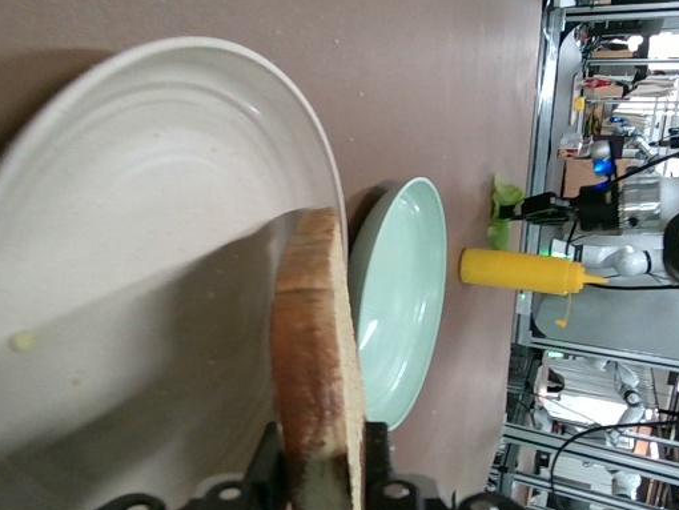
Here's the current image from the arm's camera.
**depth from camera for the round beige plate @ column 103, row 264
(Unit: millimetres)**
approximately 170 millimetres

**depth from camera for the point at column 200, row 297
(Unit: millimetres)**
approximately 215 millimetres

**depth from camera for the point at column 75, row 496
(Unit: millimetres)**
approximately 166 millimetres

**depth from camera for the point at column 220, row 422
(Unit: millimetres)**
approximately 235 millimetres

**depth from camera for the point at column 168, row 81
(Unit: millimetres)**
approximately 179 millimetres

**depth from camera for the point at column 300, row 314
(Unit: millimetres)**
approximately 130 millimetres

